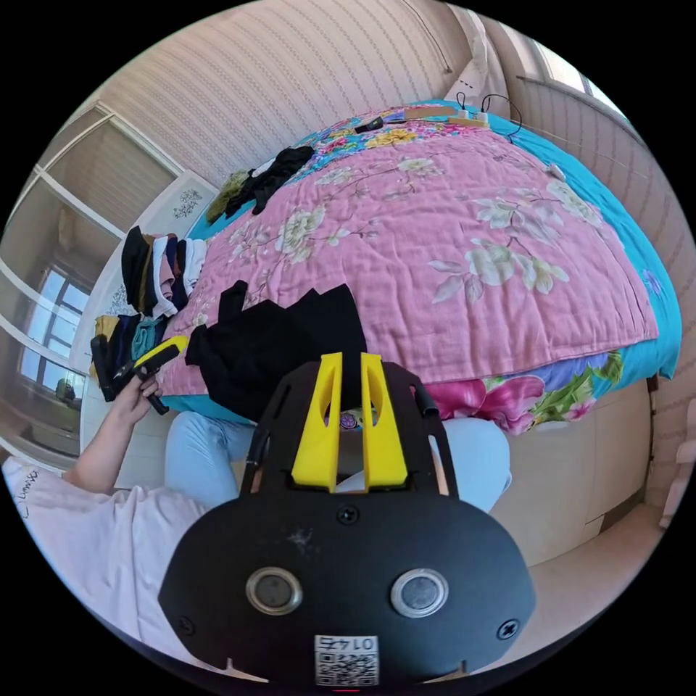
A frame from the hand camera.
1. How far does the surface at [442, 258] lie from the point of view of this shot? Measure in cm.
26.0
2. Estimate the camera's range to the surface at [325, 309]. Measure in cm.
30.3
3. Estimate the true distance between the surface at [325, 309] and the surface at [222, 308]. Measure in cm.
32.3
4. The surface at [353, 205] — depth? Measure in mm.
393
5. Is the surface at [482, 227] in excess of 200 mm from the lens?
Yep.
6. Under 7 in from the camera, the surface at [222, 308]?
Nope.
